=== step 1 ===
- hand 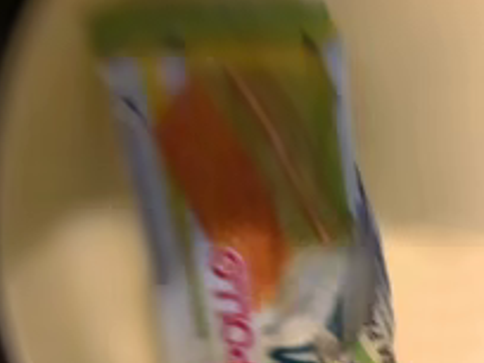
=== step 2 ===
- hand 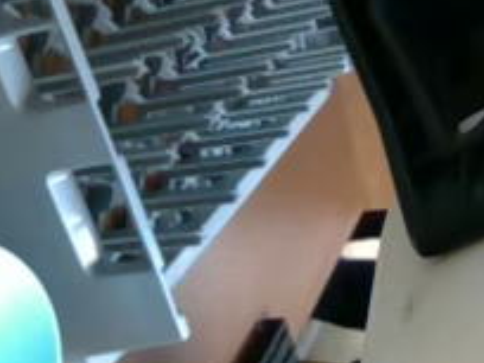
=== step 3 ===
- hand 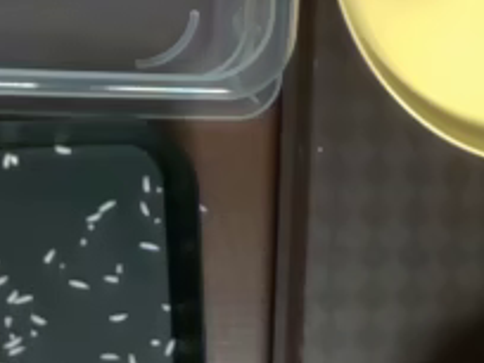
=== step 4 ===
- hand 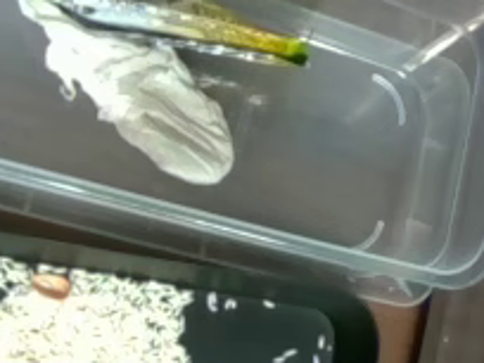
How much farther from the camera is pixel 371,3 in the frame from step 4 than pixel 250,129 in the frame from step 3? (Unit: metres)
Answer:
0.05 m.
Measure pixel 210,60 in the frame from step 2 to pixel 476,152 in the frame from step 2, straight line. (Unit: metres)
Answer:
Approx. 0.55 m.
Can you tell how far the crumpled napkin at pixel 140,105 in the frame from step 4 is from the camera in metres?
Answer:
Approx. 0.37 m.
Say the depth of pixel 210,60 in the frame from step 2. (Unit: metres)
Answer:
Approx. 0.63 m.
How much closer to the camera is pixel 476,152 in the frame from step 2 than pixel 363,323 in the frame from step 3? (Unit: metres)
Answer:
0.23 m.
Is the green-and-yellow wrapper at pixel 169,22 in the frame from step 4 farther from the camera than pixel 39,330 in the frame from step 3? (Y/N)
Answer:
Y.
